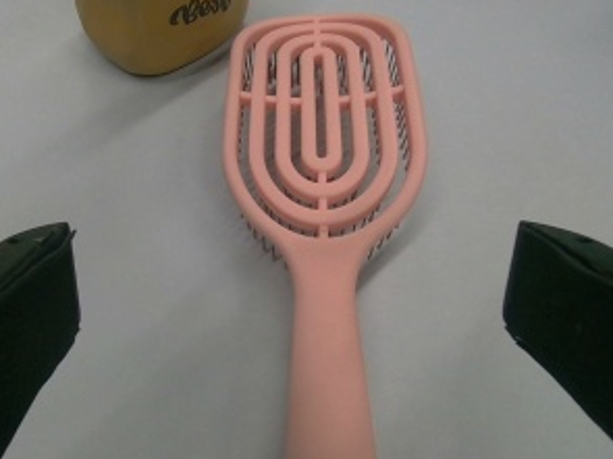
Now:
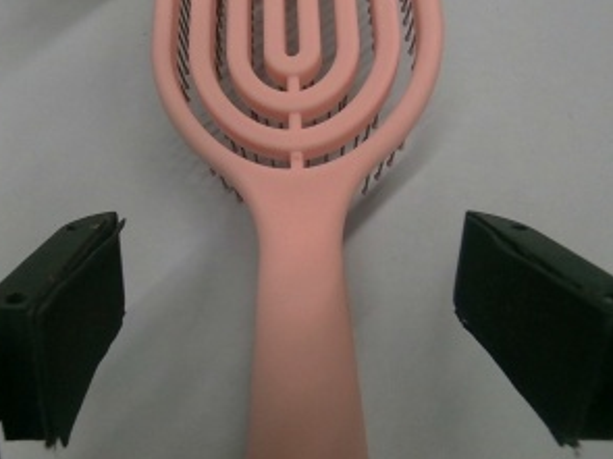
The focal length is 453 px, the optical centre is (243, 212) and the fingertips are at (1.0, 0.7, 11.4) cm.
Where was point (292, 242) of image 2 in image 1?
[319, 292]
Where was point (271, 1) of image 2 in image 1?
[306, 118]
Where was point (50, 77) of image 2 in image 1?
[126, 157]
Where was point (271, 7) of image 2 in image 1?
[306, 123]
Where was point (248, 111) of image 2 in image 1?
[288, 194]
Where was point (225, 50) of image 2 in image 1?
[273, 151]
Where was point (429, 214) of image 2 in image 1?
[418, 276]
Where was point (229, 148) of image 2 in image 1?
[275, 220]
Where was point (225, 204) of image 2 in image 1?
[263, 261]
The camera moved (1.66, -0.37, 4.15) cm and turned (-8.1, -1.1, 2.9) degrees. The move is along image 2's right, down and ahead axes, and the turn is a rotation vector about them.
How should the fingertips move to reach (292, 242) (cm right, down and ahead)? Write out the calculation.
In image 1: (319, 292)
Lens distortion: small
With the camera's turn undone = (319, 292) rotated by (8.1, 1.1, -2.9) degrees = (329, 223)
Parallax in x = 329 - 292 = 37 px
Pixels from centre = 329 - 243 = 86 px
Depth = (focal length · move right - pixels from centre · move ahead) / parallax = (453 · 1.66 - 86 · 4.15) / 37 = (751.98 - 356.9) / 37 = 395.08 / 37 = 10.7 cm
Right of the camera = (x - centre x) · depth / focal length = (292 - 243) · 10.7 / 453 = 1.2 cm
Down from the camera = (y - centre y) · depth / focal length = (242 - 212) · 10.7 / 453 = 0.7 cm
From the fingertips = (right, down, depth) - fingertips = (1.2, 0.7, 10.7) - (1.0, 0.7, 11.4) = (0.2, 0.0, -0.7) cm
Would the fingertips close on that exact spot? yes
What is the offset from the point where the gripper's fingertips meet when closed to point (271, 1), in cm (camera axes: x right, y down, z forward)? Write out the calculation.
In image 1: (306, 118)
Lens distortion: small
With the camera's turn undone = (306, 118) rotated by (8.1, 1.1, -2.9) degrees = (311, 45)
Parallax in y = 45 - 1 = 44 px
Pixels from centre = 45 - 212 = -167 px
Depth = (focal length · move down - pixels from centre · move ahead) / parallax = (453 · (-0.37) - (-167) · 4.15) / 44 = (-167.61 - (-693.05)) / 44 = 525.44 / 44 = 11.9 cm
Right of the camera = (x - centre x) · depth / focal length = (271 - 243) · 11.9 / 453 = 0.7 cm
Down from the camera = (y - centre y) · depth / focal length = (1 - 212) · 11.9 / 453 = -5.5 cm
From the fingertips = (right, down, depth) - fingertips = (0.7, -5.5, 11.9) - (1.0, 0.7, 11.4) = (-0.3, -6.2, 0.5) cm
Would the fingertips close on that exact spot? no
